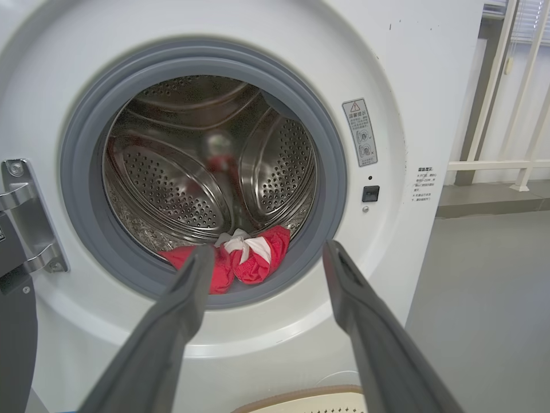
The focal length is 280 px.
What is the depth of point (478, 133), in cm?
122.3
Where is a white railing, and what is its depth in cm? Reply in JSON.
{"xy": [547, 148], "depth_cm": 124.1}
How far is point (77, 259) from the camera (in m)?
0.32
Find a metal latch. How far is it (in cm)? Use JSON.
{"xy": [20, 201], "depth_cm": 26.4}
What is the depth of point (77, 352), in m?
0.35
